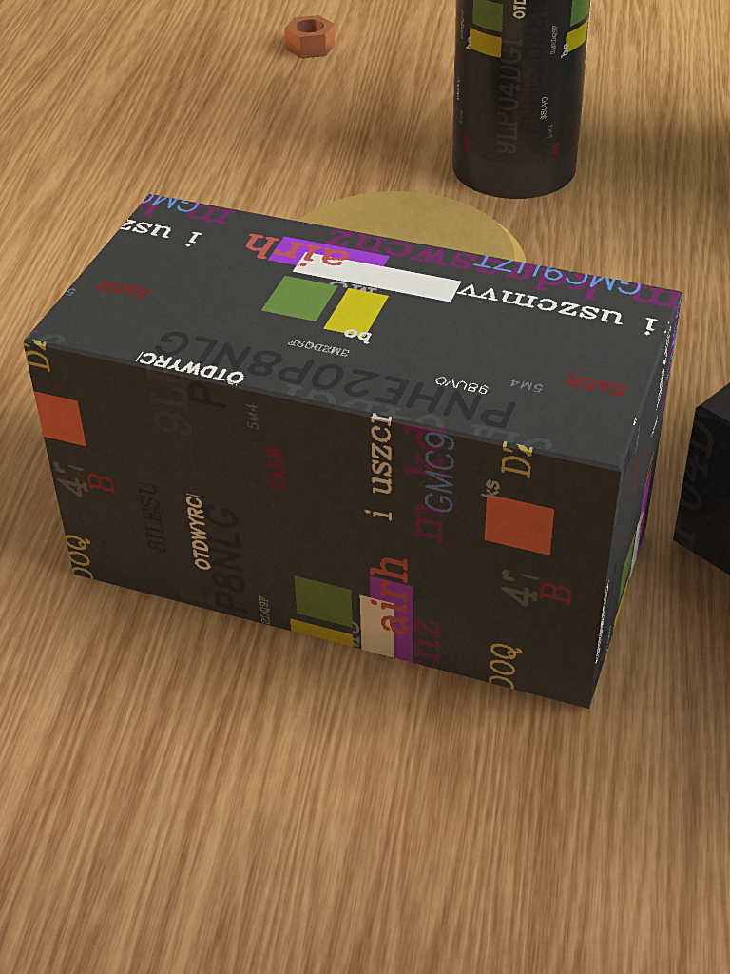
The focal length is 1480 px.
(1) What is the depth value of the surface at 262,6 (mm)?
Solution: 689 millimetres
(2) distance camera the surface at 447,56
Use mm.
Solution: 650 millimetres
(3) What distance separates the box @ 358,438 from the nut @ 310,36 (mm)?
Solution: 349 millimetres
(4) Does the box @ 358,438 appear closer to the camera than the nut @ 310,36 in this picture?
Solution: Yes
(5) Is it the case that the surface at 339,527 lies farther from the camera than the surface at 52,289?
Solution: No
